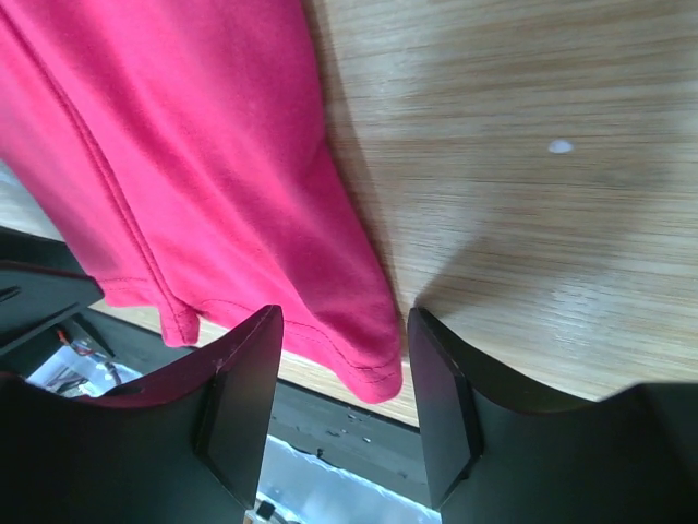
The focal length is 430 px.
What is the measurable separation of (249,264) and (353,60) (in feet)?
0.298

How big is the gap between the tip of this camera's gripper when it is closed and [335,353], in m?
0.024

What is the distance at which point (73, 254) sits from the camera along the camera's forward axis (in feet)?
0.841

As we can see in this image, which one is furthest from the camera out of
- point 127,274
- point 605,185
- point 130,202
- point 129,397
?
point 127,274

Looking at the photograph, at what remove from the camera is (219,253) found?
16.8cm

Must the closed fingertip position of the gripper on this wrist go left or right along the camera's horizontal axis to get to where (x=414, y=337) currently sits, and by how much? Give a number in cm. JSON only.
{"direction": "right", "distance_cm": 2.3}

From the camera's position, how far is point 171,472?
0.208 feet

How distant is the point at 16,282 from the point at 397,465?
0.235 meters

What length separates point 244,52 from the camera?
9.7 centimetres

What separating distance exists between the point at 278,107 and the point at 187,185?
0.058 metres

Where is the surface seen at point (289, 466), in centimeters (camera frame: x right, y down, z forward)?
(-5.9, 19.9, 41.2)

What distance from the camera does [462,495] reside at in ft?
0.258

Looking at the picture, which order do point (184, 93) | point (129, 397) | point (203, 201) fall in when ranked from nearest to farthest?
point (129, 397), point (184, 93), point (203, 201)

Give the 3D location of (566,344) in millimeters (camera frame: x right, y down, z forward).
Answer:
(64, 24, 125)

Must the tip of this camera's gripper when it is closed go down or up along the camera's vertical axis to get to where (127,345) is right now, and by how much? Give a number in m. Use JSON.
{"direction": "down", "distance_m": 0.061}

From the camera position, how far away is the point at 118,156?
155mm

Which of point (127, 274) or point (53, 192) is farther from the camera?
point (127, 274)

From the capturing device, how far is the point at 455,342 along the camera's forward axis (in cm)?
10.6

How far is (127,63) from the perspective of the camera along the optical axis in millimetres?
122

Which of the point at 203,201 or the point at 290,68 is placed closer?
the point at 290,68

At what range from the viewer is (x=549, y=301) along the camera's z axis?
117 millimetres

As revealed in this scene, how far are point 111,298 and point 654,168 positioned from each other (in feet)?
0.940

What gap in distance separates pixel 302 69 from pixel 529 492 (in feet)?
0.306

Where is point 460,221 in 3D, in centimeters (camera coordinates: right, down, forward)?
(2.9, -1.1, 11.2)

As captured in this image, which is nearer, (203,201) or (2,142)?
(203,201)

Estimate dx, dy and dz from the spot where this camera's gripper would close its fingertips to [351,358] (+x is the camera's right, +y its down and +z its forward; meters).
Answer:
(0.003, 0.018, 0.008)
